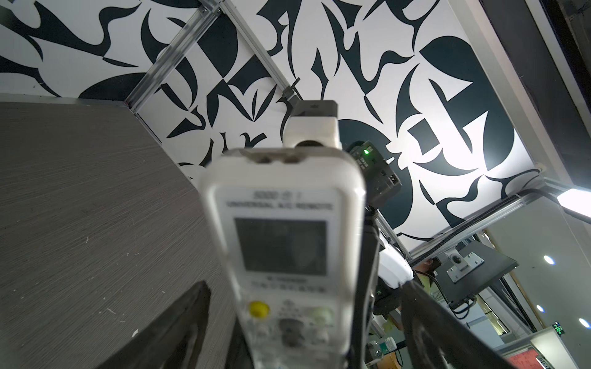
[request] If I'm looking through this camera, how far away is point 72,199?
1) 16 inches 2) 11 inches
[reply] 1) 16 inches
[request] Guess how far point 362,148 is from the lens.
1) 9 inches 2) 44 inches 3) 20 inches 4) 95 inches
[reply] 1) 9 inches
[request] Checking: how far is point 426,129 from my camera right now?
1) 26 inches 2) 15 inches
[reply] 1) 26 inches
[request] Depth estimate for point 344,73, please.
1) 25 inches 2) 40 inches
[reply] 1) 25 inches
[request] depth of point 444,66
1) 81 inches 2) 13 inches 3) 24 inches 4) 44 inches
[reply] 3) 24 inches
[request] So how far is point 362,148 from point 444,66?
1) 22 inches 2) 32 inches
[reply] 1) 22 inches
